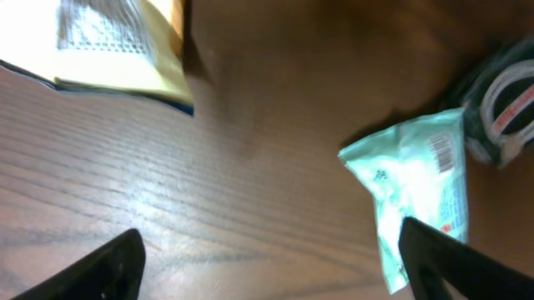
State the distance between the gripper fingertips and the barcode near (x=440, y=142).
around 143 mm
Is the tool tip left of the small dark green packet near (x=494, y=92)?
yes
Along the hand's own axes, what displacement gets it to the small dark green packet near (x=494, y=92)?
right: 147 mm, up: 33 mm and forward: 101 mm
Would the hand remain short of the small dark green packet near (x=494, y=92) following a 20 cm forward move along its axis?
no
